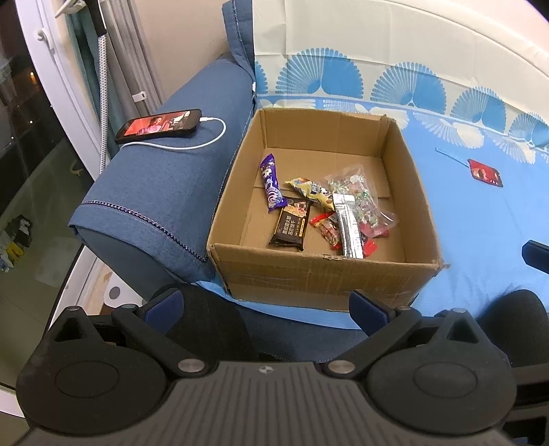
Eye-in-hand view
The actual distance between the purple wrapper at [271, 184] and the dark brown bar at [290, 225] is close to 9.4 centimetres.
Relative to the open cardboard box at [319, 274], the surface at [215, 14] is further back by 38.6 centimetres.
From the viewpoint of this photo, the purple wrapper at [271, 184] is 45.1 centimetres away.
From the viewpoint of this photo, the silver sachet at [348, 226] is 38.0 centimetres away.
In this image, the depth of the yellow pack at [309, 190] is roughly 44.1 centimetres.
